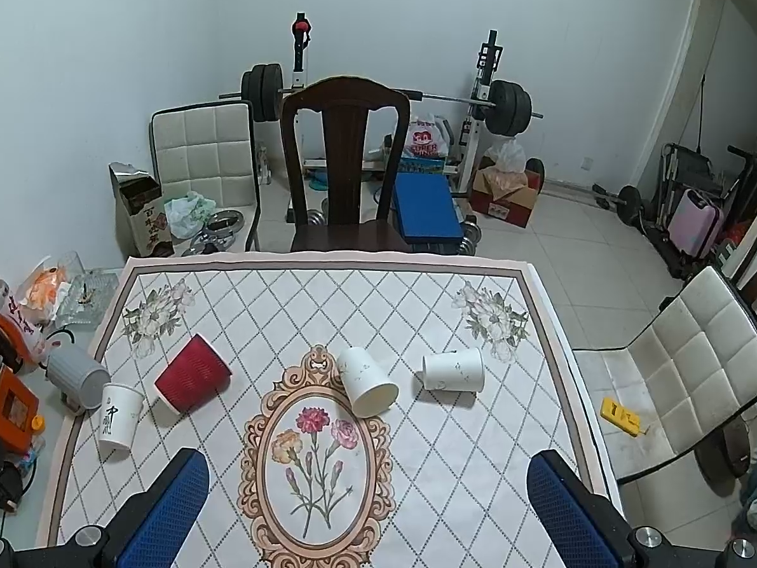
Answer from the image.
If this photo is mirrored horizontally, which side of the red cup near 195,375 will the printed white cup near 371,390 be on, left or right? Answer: left
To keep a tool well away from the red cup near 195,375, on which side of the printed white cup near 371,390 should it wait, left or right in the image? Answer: right
